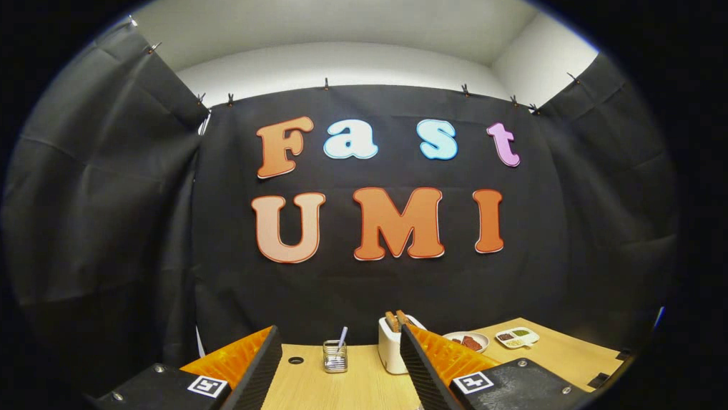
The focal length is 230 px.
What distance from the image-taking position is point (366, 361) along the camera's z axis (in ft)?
1.945

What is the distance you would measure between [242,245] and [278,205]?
0.772ft

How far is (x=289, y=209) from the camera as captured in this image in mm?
885

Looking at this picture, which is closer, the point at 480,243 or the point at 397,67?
the point at 480,243

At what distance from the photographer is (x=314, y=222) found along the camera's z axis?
2.864 feet

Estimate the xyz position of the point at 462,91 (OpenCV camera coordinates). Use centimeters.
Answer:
(63.5, -83.7, 123.2)

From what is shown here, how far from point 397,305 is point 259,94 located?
1455 mm

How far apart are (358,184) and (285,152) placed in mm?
360

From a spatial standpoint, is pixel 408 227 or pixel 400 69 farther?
pixel 400 69

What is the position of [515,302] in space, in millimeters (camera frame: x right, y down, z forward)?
(754, 496, 862)

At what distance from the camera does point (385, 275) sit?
831 mm

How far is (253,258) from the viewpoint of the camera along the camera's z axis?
81.8cm

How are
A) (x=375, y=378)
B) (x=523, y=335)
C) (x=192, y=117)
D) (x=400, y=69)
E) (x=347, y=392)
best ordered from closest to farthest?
(x=347, y=392)
(x=375, y=378)
(x=523, y=335)
(x=192, y=117)
(x=400, y=69)

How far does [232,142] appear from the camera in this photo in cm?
96.4

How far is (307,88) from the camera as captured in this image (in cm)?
110.9

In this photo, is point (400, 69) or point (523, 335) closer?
point (523, 335)

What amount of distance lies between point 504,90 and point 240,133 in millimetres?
1895

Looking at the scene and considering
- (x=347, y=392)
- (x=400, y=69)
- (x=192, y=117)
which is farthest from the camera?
(x=400, y=69)

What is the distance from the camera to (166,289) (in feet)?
1.926

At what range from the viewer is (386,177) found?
37.58 inches

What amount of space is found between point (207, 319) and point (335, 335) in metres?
0.552

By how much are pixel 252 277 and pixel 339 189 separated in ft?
1.730

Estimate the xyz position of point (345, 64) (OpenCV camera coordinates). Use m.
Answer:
(-0.093, -1.095, 1.310)
